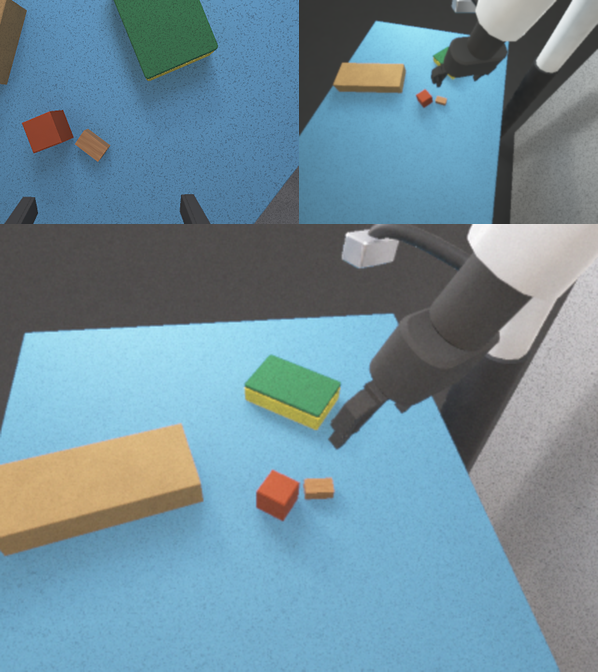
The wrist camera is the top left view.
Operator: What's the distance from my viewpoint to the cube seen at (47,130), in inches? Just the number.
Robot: 8.4
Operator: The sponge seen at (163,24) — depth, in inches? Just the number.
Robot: 8.3
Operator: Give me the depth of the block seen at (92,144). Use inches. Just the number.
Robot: 9.3
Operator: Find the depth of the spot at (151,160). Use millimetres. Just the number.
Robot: 248
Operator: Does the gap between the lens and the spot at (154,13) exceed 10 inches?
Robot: Nope.
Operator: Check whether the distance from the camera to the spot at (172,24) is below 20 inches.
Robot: Yep.
